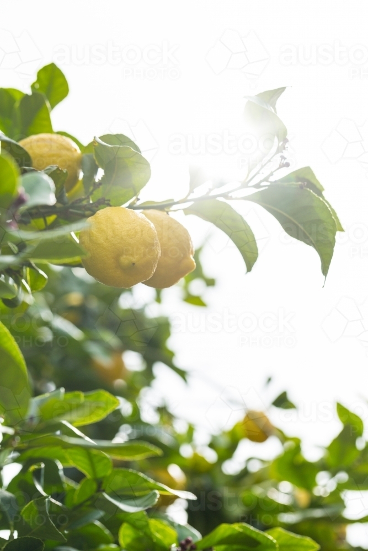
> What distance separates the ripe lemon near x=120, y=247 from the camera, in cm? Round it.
approx. 61 cm
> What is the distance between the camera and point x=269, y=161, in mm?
approx. 669 mm
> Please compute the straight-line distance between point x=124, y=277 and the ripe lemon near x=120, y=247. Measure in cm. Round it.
approx. 3 cm
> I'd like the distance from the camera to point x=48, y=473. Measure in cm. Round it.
approx. 72 cm
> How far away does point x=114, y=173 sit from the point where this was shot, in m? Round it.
approx. 0.63 m
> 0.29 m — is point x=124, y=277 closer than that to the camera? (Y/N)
N
